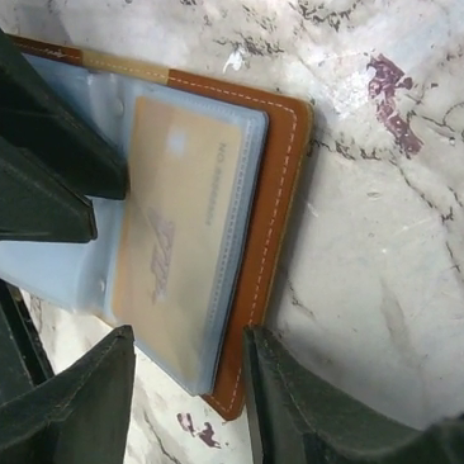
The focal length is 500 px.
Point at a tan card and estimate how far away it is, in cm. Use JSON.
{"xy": [183, 160], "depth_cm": 15.4}
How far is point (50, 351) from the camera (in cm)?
25.5
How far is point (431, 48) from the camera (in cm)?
11.2
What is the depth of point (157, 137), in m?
0.160
